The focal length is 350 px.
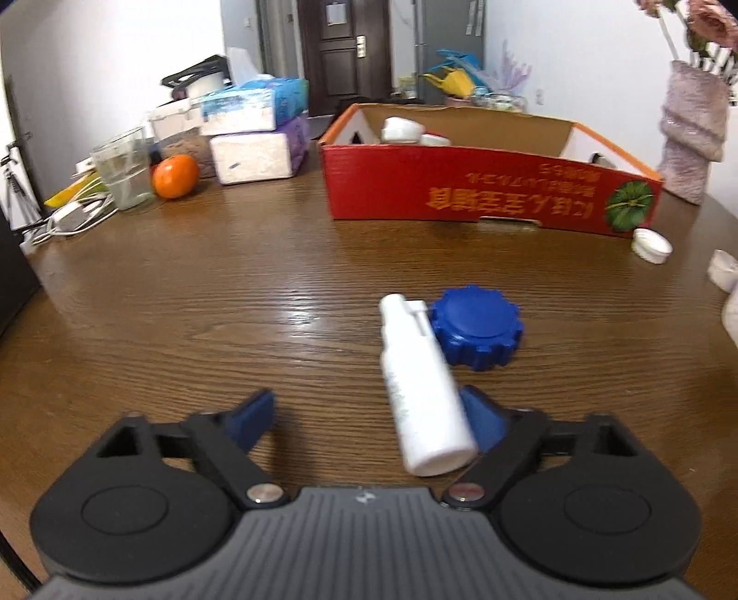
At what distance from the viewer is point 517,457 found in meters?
0.071

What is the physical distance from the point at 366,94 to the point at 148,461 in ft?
15.708

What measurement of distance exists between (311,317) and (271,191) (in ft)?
0.724

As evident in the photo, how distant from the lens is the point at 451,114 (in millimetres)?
415

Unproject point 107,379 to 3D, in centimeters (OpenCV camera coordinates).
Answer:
(-17.3, 4.7, 17.8)

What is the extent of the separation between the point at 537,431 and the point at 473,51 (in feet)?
10.175

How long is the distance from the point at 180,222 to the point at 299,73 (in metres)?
4.480

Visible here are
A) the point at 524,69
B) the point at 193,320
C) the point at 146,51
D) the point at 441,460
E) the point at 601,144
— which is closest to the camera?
the point at 441,460

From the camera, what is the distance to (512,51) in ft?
5.264

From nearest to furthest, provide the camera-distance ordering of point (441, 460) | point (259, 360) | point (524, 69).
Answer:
point (441, 460) → point (259, 360) → point (524, 69)

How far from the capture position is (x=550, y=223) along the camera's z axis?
10.97 inches

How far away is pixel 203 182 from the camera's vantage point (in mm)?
426

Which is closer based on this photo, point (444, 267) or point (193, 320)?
point (193, 320)

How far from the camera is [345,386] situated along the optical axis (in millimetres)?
174

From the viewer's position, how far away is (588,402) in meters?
0.153

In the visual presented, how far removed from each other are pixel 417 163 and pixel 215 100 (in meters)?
0.268

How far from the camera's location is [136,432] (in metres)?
0.075

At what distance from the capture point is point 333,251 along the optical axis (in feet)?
0.873

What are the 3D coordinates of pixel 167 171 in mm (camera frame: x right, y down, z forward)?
(-255, -173, 360)

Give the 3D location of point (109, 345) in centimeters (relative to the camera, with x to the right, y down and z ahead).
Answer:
(-19.0, 2.8, 20.1)

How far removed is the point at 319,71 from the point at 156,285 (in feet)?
15.232

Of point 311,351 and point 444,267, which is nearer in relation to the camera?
point 311,351

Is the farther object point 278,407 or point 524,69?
point 524,69
